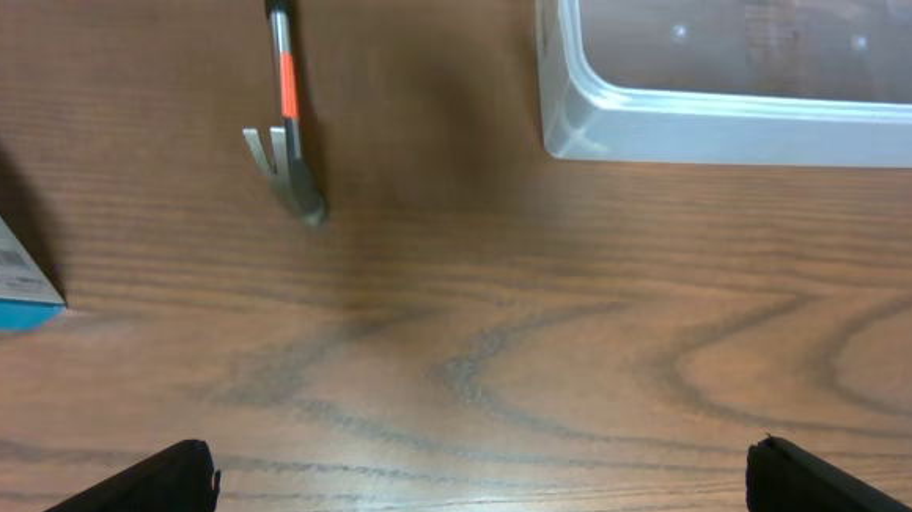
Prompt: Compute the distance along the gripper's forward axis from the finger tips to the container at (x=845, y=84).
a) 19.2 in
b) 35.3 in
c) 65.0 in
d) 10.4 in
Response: d

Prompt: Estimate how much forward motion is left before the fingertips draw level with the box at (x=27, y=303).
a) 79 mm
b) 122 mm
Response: b

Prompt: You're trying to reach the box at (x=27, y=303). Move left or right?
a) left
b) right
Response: a

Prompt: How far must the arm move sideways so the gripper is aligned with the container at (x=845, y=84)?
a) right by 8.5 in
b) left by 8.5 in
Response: a

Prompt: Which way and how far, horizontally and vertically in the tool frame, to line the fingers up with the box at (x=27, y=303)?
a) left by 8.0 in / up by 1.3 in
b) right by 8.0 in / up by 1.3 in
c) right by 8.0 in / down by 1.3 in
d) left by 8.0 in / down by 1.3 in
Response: d

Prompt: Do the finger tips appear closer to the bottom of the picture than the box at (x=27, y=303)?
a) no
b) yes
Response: b

